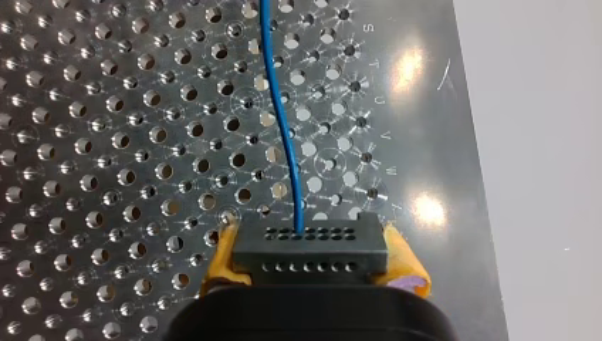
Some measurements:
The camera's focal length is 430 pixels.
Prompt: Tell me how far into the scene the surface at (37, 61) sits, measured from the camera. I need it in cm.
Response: 23.1 cm

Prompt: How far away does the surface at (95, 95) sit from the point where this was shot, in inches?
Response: 9.1 in

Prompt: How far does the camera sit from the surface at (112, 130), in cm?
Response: 23.2 cm

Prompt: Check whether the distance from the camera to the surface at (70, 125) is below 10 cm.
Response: no

